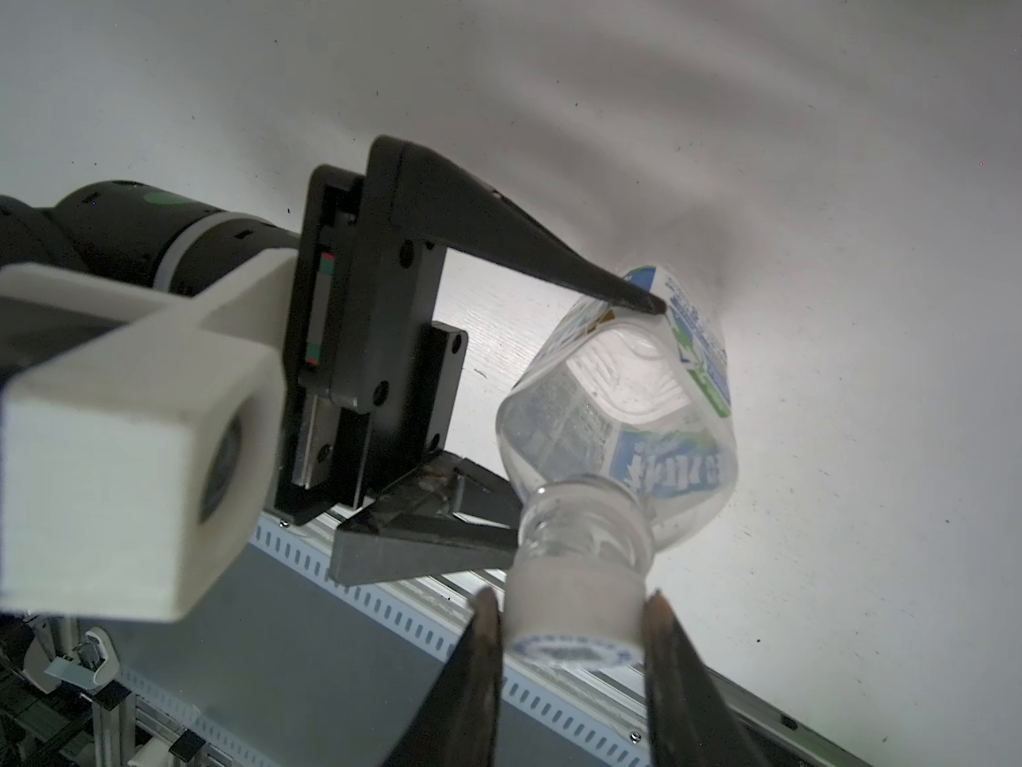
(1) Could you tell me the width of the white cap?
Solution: approximately 2.6 cm
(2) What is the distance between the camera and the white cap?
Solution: approximately 8.1 cm
